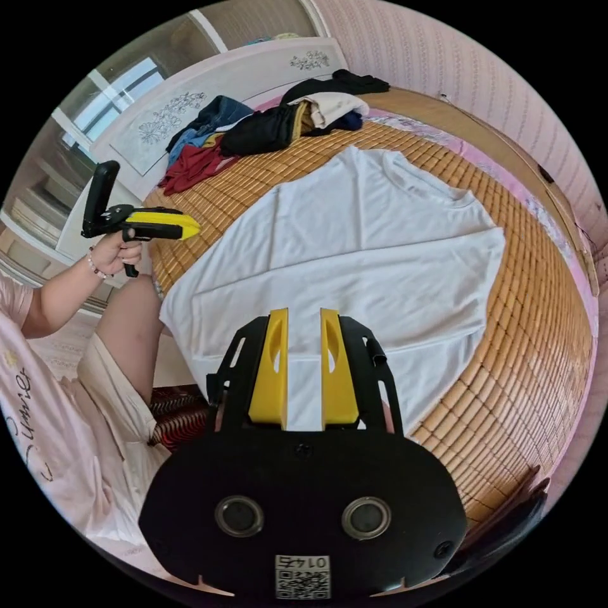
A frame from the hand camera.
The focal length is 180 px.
<question>distance pixel (367, 162) and pixel (245, 396)
A: 88.2 centimeters B: 47.8 centimeters</question>
<answer>B</answer>
<question>What's the depth to pixel (200, 316)?
A: 29.5 centimeters B: 64.2 centimeters</question>
<answer>A</answer>
<question>Pixel (172, 268) vs pixel (231, 326): how much deeper into the scene is the first?
A: 8.5 centimeters B: 15.7 centimeters C: 28.9 centimeters D: 4.6 centimeters</question>
<answer>A</answer>
<question>What depth does the camera see pixel (367, 162) at?
A: 54.8 centimeters B: 96.9 centimeters C: 171.4 centimeters D: 31.0 centimeters</question>
<answer>D</answer>
